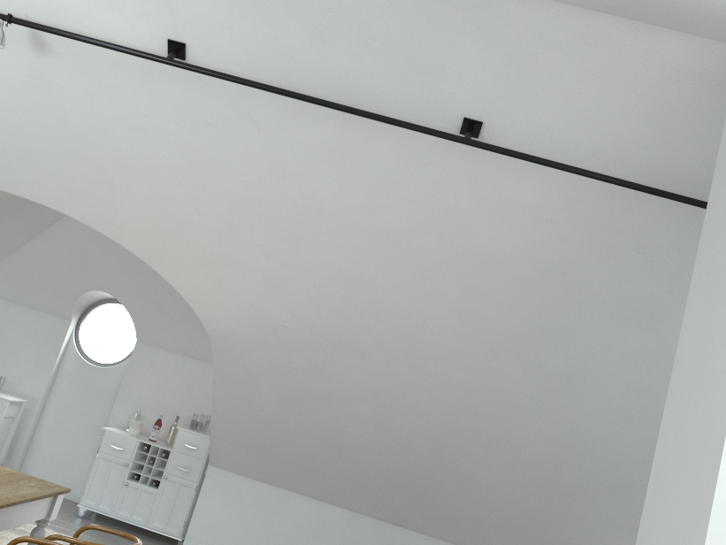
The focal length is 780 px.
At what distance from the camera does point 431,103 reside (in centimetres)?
465

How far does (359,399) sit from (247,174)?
231cm

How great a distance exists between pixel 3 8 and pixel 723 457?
478cm

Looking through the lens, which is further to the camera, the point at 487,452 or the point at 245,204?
the point at 487,452

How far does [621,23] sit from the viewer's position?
13.4ft

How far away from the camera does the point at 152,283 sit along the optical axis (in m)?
8.34

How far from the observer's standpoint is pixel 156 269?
20.4ft

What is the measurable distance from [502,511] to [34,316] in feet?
18.4

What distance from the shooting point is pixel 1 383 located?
155 feet

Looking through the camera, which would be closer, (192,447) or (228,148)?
(228,148)

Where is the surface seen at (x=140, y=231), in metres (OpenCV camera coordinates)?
(-1.71, -0.32, 5.97)

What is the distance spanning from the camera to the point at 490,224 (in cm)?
513

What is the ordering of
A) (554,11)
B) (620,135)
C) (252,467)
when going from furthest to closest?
1. (252,467)
2. (620,135)
3. (554,11)

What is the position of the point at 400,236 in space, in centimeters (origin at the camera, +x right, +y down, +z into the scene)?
(25, -25, 539)

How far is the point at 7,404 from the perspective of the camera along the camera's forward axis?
8.18 metres

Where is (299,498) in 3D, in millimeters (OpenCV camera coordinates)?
(-636, 2246, 7889)

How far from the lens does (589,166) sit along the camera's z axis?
15.4 feet

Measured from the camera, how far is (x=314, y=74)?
4711mm

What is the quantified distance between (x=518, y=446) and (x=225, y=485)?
306cm

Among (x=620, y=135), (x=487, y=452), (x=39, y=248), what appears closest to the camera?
(x=620, y=135)

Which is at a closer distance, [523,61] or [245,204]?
[523,61]

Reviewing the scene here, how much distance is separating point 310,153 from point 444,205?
36.9 inches

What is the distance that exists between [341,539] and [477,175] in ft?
14.6
